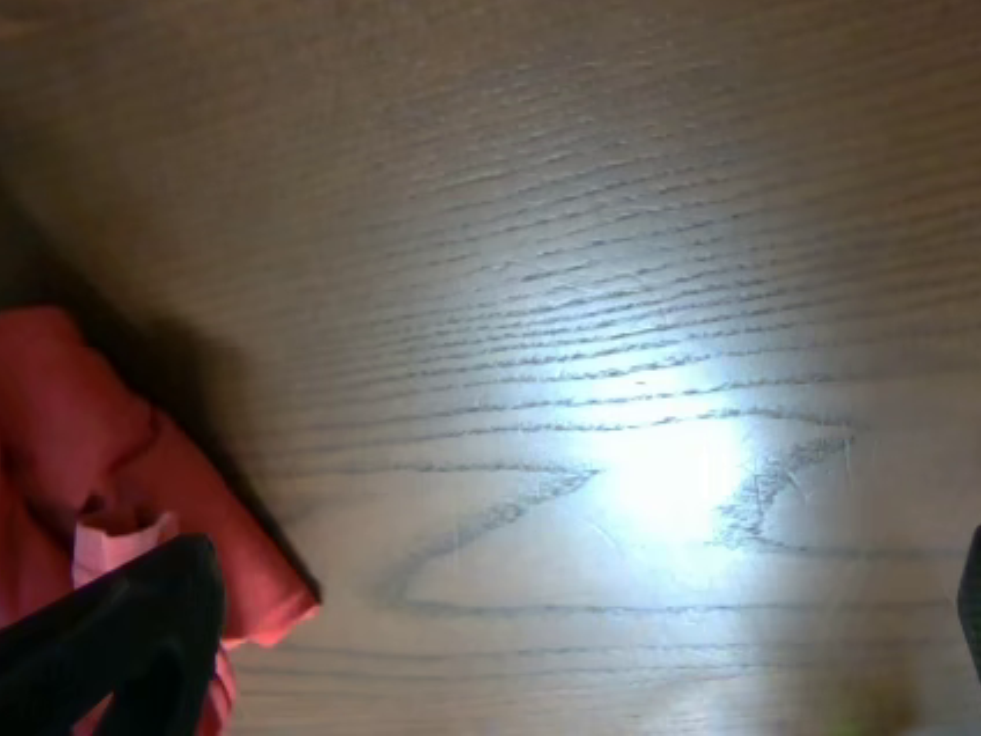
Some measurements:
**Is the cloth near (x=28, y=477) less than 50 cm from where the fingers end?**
Yes.

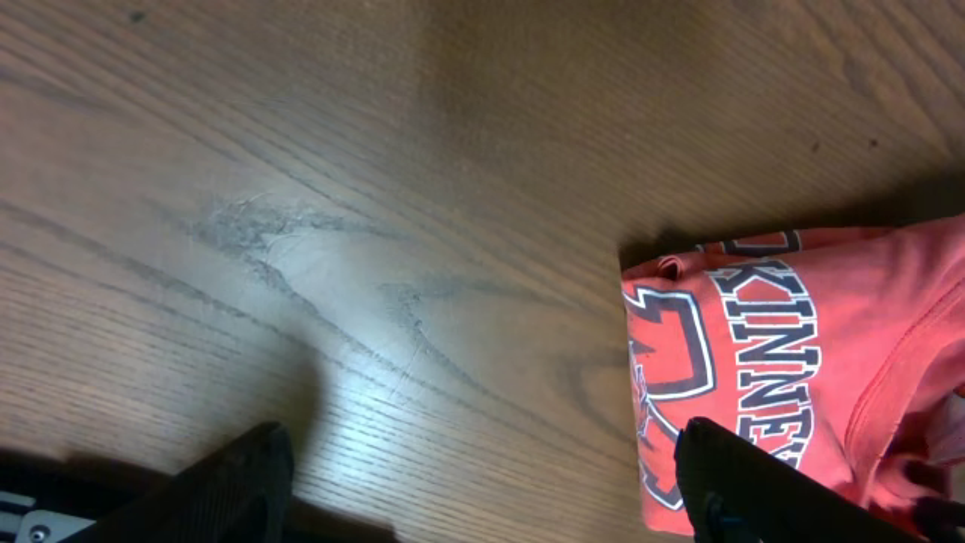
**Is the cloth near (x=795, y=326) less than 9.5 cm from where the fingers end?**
No.

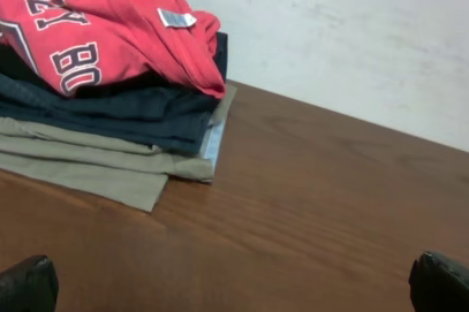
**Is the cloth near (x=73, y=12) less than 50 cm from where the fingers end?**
Yes.

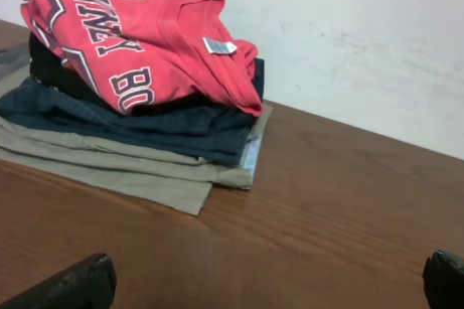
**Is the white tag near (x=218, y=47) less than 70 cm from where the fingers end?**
Yes.

